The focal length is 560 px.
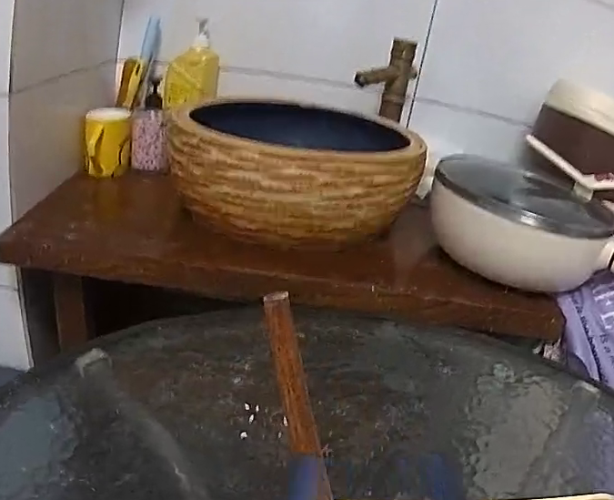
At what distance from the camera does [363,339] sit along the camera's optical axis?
1.929 feet

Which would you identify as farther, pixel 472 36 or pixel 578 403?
pixel 472 36

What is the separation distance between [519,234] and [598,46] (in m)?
0.594

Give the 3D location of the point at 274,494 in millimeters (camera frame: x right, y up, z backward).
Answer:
(-27, -176, -379)

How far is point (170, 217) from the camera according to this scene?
2.653 ft

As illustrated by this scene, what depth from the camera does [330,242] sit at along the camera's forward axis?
29.46 inches

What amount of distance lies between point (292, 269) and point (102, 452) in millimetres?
372

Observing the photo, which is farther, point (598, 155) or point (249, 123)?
point (249, 123)

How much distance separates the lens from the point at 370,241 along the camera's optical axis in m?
0.819

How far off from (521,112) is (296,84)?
45.0 cm

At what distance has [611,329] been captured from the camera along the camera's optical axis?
69.6cm

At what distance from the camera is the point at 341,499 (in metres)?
0.380

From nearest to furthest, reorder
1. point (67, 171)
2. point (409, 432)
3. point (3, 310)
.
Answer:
point (409, 432), point (3, 310), point (67, 171)

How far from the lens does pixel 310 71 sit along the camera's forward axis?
1.038 metres

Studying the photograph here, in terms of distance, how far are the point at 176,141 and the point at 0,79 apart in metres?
0.273

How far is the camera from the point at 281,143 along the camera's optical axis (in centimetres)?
97.1

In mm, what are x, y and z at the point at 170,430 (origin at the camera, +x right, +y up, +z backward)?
(-113, -142, -425)

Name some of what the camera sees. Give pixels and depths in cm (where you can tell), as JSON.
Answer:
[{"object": "white pan", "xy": [522, 238], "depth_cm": 67.3}, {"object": "glass table", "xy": [58, 484]}, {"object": "woven basin", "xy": [299, 174], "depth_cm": 67.1}]
